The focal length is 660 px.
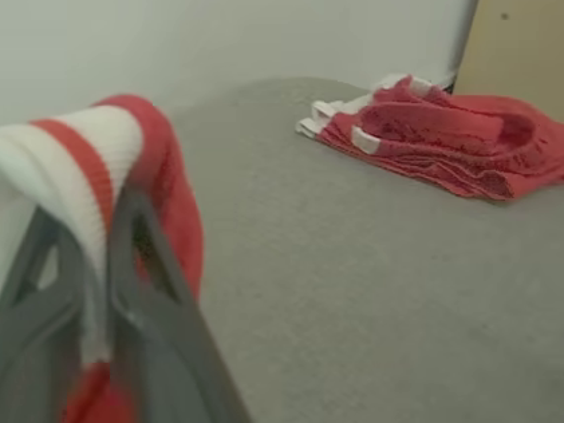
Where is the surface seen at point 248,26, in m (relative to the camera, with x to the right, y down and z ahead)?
(-0.041, -0.232, 0.819)

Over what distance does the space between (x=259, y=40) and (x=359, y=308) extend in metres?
0.561

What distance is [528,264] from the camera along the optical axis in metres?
0.430

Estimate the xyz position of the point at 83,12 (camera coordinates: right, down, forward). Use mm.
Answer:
(-187, -196, 599)

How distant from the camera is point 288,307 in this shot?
13.71 inches

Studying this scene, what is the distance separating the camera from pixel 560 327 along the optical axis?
0.385m

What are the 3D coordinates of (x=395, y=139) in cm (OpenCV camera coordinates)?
(7.6, -5.2, 50.1)

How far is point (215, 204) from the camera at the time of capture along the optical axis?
0.423 m

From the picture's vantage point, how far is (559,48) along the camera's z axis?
125.1cm

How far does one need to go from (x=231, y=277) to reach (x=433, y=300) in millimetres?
106

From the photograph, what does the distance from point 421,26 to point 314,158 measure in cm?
76.9

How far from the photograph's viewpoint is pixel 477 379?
337 mm

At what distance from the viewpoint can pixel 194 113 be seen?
569 millimetres

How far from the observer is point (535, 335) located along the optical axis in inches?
14.81

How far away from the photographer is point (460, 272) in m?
0.409

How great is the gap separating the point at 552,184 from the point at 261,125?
207 millimetres

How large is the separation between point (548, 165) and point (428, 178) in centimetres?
7.8
